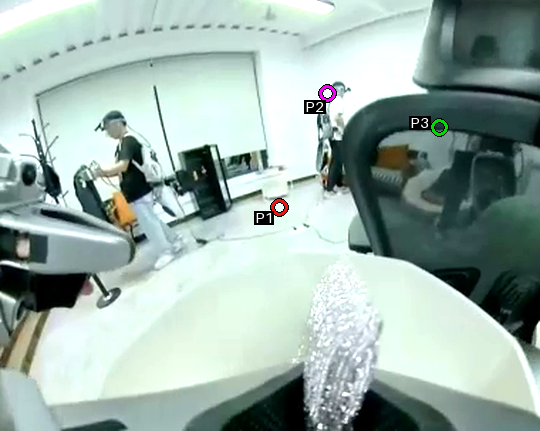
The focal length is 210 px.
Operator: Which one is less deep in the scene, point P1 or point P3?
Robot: Point P3.
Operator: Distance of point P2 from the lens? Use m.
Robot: Around 3.90 m.
